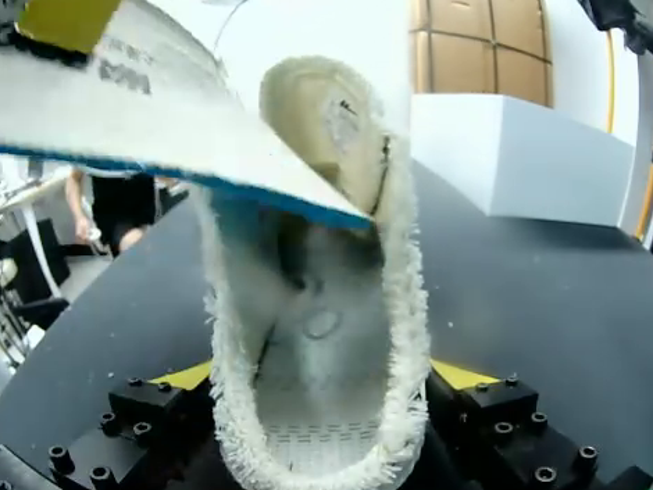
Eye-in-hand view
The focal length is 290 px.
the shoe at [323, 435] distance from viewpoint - 9 centimetres
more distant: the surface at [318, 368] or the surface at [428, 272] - the surface at [428, 272]
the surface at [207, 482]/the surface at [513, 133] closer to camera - the surface at [207, 482]
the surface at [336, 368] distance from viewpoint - 12 centimetres
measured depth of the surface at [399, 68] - 123 centimetres
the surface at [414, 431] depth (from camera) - 6 centimetres
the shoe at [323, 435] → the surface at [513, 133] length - 33 centimetres
